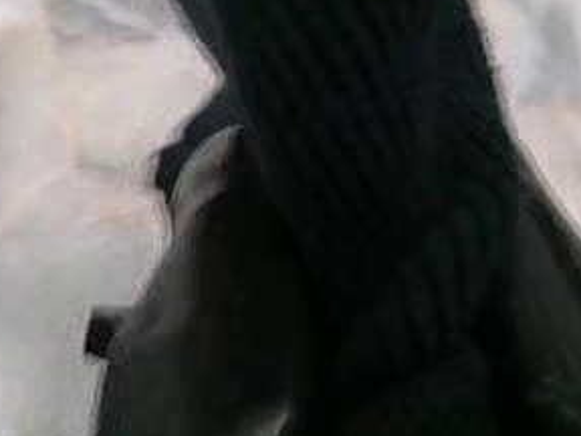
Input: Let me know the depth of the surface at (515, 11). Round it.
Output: 95 cm.
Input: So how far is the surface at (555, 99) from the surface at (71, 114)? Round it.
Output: 54 cm.
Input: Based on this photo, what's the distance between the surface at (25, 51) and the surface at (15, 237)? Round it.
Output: 22 cm.
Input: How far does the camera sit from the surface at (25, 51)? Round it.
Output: 90 cm.
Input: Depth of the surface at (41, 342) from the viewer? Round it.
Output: 79 cm.
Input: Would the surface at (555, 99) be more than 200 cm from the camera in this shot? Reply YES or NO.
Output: NO.
